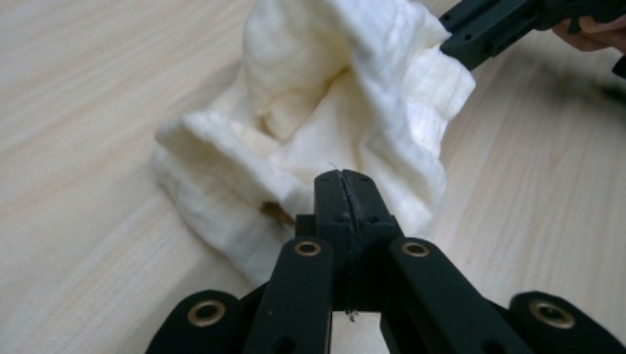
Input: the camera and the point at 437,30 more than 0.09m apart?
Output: Yes.
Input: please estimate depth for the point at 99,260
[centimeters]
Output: Around 12.4cm.
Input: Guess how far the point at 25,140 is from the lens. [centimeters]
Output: Around 14.0cm.
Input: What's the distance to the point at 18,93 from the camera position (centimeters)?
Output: Around 15.0cm.
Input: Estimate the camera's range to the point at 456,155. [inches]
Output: Around 7.4in.
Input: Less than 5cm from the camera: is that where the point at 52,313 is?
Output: No.
